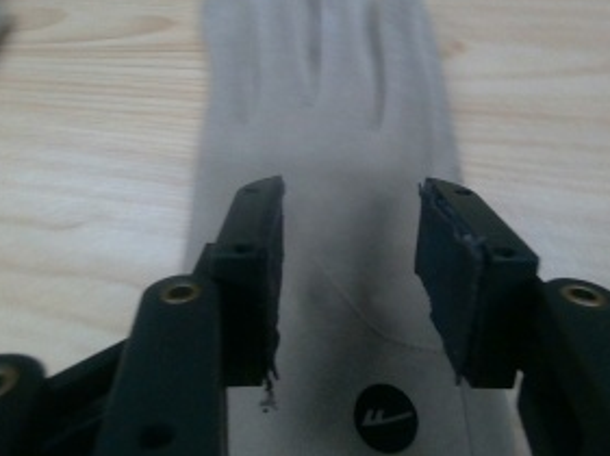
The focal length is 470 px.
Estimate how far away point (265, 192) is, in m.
0.097
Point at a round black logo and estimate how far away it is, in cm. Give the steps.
Position in the image: (385, 409)
Endpoints: (358, 432), (411, 406)
Span in the image = √((411 − 358)² + (432 − 406)²) = 59 px
True span ≈ 1.2 cm
Distance = focal length × true span / span in the image = 470 × 1.2 / 59 = 9.6 cm
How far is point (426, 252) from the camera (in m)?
0.096
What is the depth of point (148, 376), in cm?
5.4
